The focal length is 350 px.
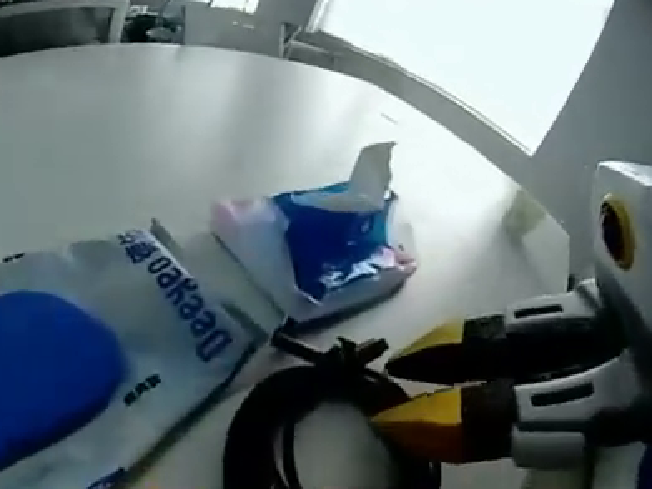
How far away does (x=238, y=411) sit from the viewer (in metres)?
0.13

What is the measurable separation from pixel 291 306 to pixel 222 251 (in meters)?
0.06

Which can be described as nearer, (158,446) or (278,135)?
(158,446)

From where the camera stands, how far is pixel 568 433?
0.09 meters

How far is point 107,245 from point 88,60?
64.1 centimetres

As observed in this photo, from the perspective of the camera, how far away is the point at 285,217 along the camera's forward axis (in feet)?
0.68

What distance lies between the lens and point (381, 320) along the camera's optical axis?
0.734 ft

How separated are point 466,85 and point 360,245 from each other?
2.15 m

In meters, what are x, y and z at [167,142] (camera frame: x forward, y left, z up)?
(0.309, 0.147, 0.106)

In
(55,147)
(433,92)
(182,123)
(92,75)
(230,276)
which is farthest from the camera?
(433,92)

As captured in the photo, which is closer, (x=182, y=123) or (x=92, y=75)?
(x=182, y=123)

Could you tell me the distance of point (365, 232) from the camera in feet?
0.79

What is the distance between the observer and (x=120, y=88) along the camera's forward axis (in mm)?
410

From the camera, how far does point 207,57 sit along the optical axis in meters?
0.70

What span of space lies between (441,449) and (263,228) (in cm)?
14.9

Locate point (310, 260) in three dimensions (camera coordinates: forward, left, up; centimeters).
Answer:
(20.4, 0.9, -0.9)

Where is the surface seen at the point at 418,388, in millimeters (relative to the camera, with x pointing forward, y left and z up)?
(189, -56, -81)

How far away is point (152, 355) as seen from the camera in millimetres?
139

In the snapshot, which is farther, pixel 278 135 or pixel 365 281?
pixel 278 135

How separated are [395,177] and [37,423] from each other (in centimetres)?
42.1

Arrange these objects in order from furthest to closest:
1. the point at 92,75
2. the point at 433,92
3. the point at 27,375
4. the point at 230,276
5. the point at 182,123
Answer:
1. the point at 433,92
2. the point at 92,75
3. the point at 182,123
4. the point at 230,276
5. the point at 27,375

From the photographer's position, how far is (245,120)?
1.344 feet

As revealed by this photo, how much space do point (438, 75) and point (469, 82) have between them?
0.740 ft
